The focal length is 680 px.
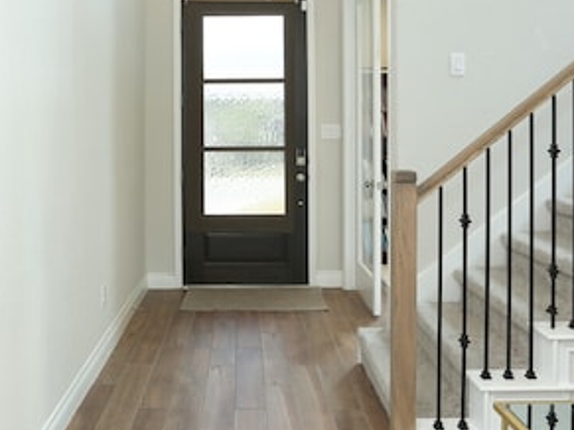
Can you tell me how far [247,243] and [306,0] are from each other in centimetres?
193

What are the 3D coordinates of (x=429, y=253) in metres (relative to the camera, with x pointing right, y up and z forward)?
(0.76, -0.20, 3.78)

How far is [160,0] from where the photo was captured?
507cm

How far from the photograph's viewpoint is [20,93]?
2.18 m

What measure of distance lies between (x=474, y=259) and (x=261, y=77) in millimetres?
2248

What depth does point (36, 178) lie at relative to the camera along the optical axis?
93.6 inches

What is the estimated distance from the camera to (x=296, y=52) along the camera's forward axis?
5157 millimetres

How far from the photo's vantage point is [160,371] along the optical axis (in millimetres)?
3511

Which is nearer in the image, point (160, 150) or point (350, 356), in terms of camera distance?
point (350, 356)

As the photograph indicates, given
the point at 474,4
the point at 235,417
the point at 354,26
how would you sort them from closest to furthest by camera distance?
the point at 235,417
the point at 474,4
the point at 354,26

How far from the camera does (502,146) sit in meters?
3.69

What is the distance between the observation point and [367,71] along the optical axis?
187 inches

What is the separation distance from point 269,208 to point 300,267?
0.52m

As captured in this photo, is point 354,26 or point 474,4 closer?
point 474,4

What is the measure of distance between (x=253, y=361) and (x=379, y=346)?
0.69 metres

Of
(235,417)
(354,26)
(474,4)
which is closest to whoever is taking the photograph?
(235,417)

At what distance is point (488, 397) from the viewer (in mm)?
2520

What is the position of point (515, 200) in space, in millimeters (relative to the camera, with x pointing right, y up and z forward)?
(1224, 91, 3773)

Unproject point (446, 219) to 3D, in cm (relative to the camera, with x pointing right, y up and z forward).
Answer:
(86, -2, 381)

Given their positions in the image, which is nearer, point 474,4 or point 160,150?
point 474,4

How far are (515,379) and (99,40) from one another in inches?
98.0

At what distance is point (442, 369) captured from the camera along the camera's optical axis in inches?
118

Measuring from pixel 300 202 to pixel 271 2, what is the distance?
5.11 feet
